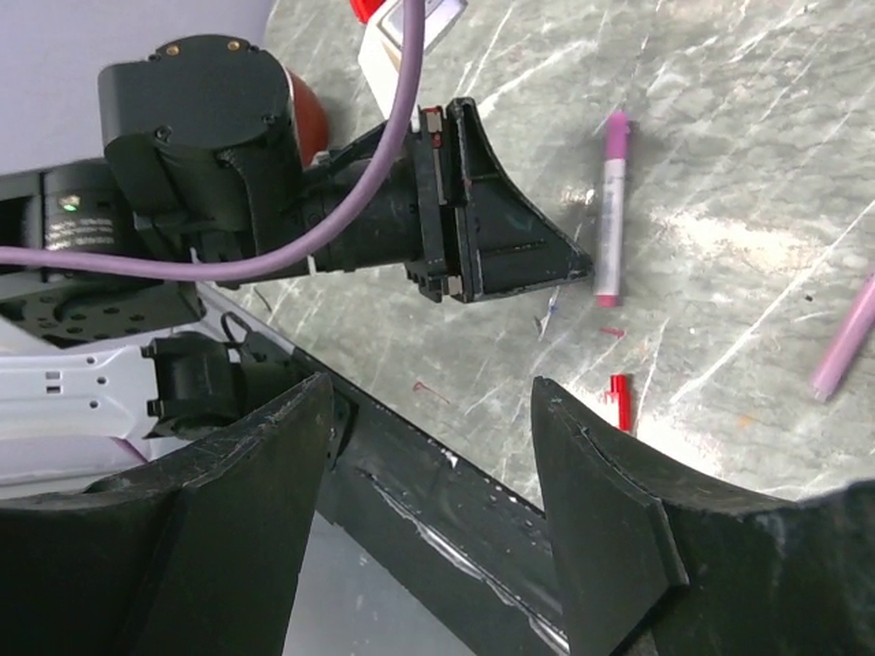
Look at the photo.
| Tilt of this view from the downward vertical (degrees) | 41 |
